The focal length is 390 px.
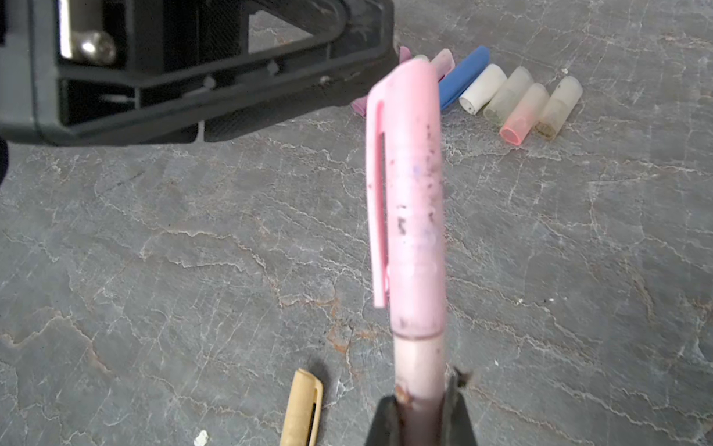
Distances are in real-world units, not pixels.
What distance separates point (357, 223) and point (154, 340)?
0.504 feet

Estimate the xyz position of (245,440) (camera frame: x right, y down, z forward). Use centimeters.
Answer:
(-5.8, 11.1, 23.7)

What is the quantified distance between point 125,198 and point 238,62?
11.86 inches

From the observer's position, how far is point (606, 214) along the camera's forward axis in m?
0.20

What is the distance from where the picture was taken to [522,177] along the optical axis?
0.22m

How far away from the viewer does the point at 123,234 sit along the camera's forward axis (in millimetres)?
345

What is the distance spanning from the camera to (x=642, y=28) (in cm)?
22.5

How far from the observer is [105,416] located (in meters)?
0.28

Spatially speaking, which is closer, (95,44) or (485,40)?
(95,44)

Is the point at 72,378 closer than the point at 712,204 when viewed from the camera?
No

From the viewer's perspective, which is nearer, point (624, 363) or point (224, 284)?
point (624, 363)

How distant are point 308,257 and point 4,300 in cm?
27.0

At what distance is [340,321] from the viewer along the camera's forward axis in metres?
0.24

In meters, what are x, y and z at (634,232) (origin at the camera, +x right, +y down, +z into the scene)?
(0.145, 0.005, 0.187)

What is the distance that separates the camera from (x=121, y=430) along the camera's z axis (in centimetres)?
27.5

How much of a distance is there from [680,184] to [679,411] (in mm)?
105

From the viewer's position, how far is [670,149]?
0.19m

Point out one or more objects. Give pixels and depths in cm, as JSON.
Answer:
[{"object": "pink pen", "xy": [420, 363], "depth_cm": 7.9}]
